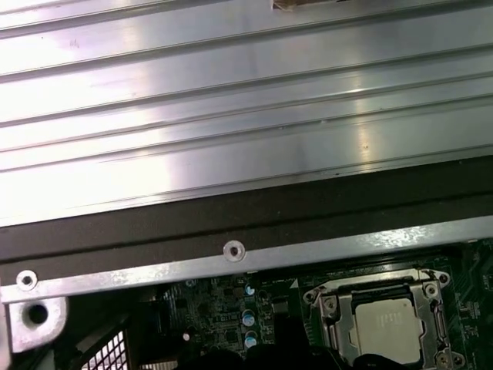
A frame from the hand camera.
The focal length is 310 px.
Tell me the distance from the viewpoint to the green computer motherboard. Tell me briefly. The camera is separated from the green computer motherboard by 216 millimetres.
